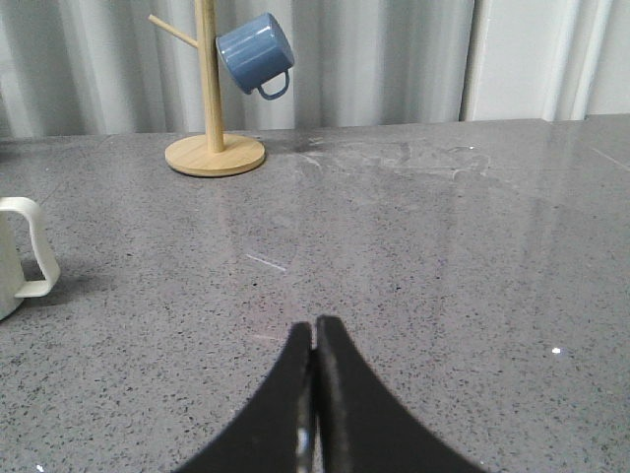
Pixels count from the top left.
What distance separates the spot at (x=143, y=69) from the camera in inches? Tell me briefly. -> Close to 28.5 in.
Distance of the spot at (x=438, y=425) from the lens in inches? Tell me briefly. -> About 10.2 in from the camera.
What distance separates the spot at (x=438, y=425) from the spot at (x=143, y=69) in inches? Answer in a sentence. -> My estimate is 26.1 in.
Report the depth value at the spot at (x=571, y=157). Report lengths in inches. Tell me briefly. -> Roughly 24.3 in from the viewpoint.
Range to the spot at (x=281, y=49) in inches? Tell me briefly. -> 21.0 in.
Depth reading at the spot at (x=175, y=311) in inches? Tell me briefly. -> Roughly 13.8 in.
